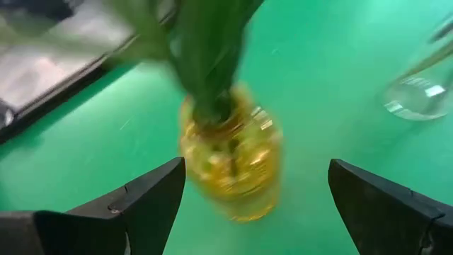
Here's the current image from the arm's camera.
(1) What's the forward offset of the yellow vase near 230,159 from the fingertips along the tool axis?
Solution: 0.018 m.
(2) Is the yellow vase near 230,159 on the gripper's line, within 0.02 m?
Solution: Yes.
